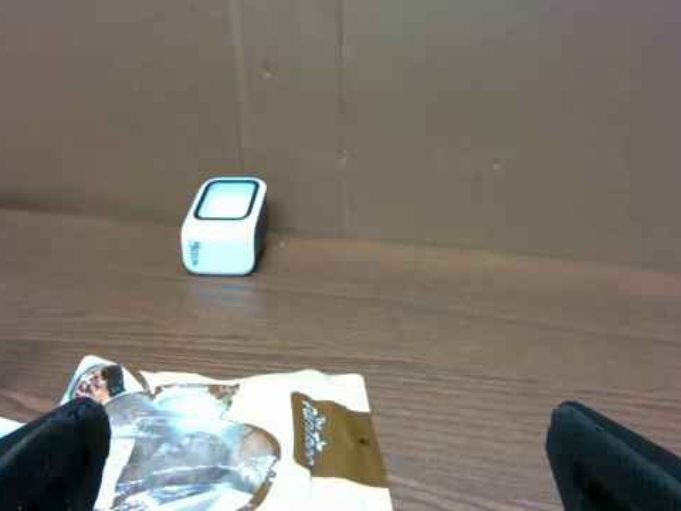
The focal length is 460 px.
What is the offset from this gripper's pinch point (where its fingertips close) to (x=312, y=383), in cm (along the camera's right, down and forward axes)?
(-2.0, 6.8, 27.3)

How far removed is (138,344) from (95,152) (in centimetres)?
43.0

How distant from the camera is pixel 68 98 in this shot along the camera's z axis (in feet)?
2.281

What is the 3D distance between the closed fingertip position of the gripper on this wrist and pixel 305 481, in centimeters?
20.8

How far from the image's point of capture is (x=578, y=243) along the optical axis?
0.578 m

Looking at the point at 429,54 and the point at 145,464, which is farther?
the point at 429,54

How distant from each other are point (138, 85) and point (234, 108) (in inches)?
6.10

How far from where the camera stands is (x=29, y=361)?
0.410 metres

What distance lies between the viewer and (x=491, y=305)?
48.9 cm

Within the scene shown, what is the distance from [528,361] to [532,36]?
1.142 ft

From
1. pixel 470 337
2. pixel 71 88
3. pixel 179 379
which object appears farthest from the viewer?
pixel 71 88

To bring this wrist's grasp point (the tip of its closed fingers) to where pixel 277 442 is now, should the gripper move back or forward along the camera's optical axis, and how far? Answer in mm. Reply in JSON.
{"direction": "forward", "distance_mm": 199}

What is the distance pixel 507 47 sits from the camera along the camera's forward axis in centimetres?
51.3

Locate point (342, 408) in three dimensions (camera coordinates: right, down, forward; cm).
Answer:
(0.2, 11.6, 34.9)

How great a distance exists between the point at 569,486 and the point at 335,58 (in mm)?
559

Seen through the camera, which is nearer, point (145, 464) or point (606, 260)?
point (145, 464)

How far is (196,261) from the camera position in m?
0.549

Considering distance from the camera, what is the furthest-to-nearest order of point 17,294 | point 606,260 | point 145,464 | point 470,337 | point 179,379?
1. point 606,260
2. point 17,294
3. point 470,337
4. point 179,379
5. point 145,464

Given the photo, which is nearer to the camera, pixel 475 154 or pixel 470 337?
pixel 470 337

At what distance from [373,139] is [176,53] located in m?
0.295

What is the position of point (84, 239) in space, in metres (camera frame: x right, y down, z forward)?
(-0.377, -0.024, 0.667)

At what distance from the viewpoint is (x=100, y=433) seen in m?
0.091

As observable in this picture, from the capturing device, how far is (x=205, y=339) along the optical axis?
0.437 m

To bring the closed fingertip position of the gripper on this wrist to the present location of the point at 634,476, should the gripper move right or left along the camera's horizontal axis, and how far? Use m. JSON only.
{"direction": "right", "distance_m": 0.047}

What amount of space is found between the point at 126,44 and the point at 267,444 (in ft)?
1.944

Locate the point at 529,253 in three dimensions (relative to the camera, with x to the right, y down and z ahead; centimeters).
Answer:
(24.5, -0.3, 59.9)

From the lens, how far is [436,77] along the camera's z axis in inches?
21.40
